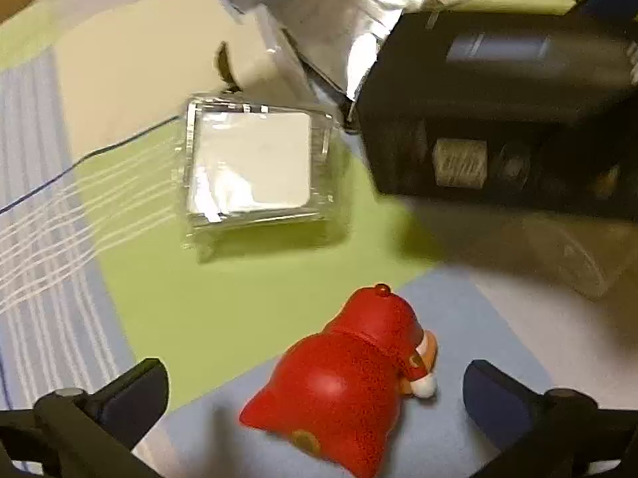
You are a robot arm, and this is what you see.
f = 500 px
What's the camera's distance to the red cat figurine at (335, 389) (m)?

0.156 metres.

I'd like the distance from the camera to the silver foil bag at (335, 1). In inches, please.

10.8 inches.

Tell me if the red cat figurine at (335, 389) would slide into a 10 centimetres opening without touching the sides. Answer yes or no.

Yes.

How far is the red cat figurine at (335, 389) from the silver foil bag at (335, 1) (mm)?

227 millimetres.

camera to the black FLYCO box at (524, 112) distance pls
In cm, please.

13.5 centimetres.

